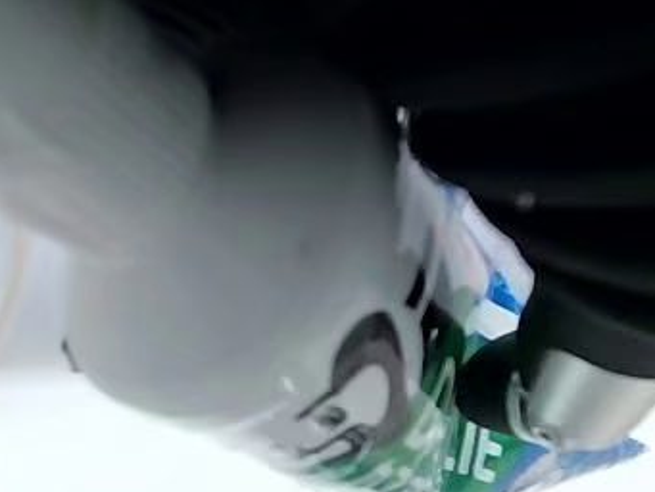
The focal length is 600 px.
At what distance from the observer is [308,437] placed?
98 millimetres

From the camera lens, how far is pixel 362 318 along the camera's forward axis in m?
0.093

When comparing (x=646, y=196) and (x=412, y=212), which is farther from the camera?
(x=412, y=212)

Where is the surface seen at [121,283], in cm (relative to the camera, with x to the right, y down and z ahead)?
(-2.5, 0.5, 7.2)

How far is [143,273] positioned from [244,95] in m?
0.024

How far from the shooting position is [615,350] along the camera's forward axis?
0.102m

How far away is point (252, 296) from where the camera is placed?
76 millimetres

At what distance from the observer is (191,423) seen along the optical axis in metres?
0.081

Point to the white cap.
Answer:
[48, 106]

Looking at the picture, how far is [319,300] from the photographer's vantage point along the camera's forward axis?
0.082m

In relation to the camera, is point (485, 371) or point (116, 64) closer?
point (116, 64)

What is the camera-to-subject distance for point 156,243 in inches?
2.77

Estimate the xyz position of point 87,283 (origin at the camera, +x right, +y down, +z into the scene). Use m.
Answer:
(-0.029, 0.005, 0.071)

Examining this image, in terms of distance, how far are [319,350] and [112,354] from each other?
0.030 m

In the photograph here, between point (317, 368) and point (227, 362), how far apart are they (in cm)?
1.8

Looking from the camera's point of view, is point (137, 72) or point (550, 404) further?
point (550, 404)

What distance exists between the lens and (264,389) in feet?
0.277
